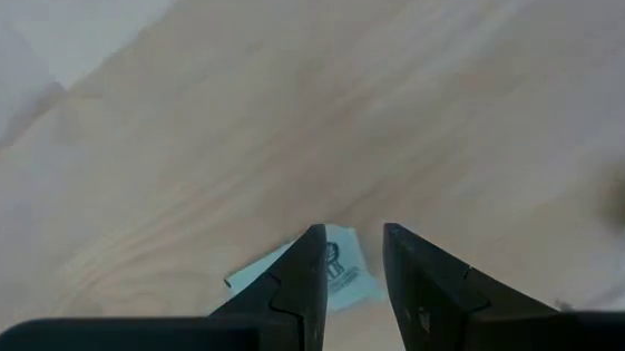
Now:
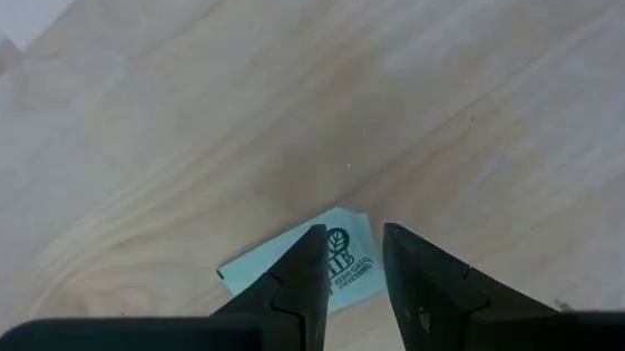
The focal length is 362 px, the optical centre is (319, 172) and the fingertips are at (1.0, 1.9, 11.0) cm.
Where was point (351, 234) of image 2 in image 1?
[341, 246]
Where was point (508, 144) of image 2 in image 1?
[480, 164]
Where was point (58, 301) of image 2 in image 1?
[79, 308]
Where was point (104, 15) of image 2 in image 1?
[140, 64]
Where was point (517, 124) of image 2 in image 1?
[489, 146]
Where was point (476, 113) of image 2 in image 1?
[454, 138]
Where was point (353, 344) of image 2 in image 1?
[345, 346]
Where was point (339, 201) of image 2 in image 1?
[331, 218]
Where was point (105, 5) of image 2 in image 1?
[142, 57]
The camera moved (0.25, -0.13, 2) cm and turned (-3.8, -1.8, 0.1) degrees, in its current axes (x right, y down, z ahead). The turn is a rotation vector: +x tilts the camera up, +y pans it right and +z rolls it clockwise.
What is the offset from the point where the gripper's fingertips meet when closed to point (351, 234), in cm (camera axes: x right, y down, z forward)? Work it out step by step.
Same point in image 1: (341, 246)
Lens distortion: small
Without the rotation = (341, 246) rotated by (3.8, 1.8, -0.1) degrees = (352, 221)
Parallax in y = 221 - 234 = -13 px
Pixels from centre = 221 - 172 = 49 px
Depth = (focal length * move down - pixels from centre * move ahead) / parallax = (362 * (-0.13) - 49 * 2) / (-13) = (-47.06 - 98) / (-13) = -145.06 / (-13) = 11.2 cm
Right of the camera = (x - centre x) * depth / focal length = (351 - 319) * 11.2 / 362 = 1.0 cm
Down from the camera = (y - centre y) * depth / focal length = (234 - 172) * 11.2 / 362 = 1.9 cm
From the fingertips = (right, down, depth) - fingertips = (1.0, 1.9, 11.2) - (1.0, 1.9, 11.0) = (0.0, 0.0, 0.2) cm
Would the fingertips close on that exact spot? yes
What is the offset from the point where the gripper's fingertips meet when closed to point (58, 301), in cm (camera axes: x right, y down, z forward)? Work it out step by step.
Same point in image 1: (79, 308)
Lens distortion: small
Without the rotation = (79, 308) rotated by (3.8, 1.8, -0.1) degrees = (100, 279)
Parallax in x = 100 - 58 = 42 px
Pixels from centre = 100 - 319 = -219 px
Depth = (focal length * move right - pixels from centre * move ahead) / parallax = (362 * 0.25 - (-219) * 2) / 42 = (90.5 - (-438)) / 42 = 528.5 / 42 = 12.6 cm
Right of the camera ≈ -9.2 cm
Down from the camera ≈ 4.6 cm
From the fingertips = (right, down, depth) - fingertips = (-9.2, 4.6, 12.6) - (1.0, 1.9, 11.0) = (-10.2, 2.7, 1.6) cm
Would the fingertips close on that exact spot? no
